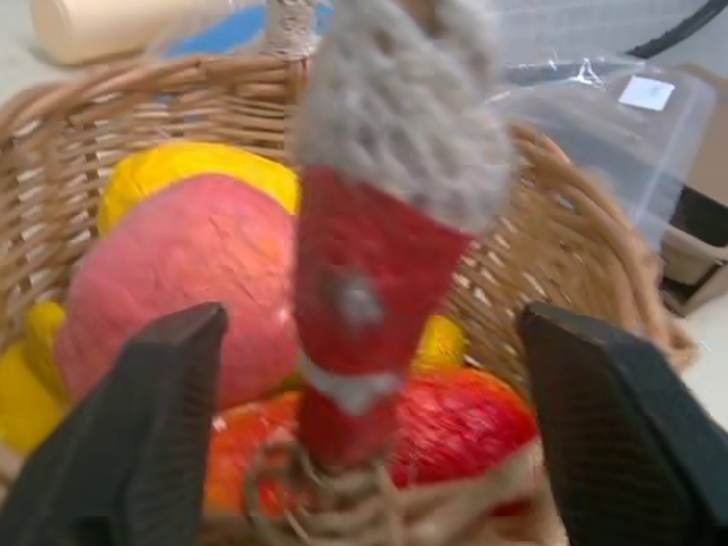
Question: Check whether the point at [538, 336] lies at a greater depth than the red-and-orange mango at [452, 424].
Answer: no

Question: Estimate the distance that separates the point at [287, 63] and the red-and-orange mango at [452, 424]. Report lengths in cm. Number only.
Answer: 15.7

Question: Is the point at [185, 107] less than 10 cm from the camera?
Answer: no

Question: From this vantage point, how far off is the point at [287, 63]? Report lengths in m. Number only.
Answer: 0.242

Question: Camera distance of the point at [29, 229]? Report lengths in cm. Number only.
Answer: 19.8

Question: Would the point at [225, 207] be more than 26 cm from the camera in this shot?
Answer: no

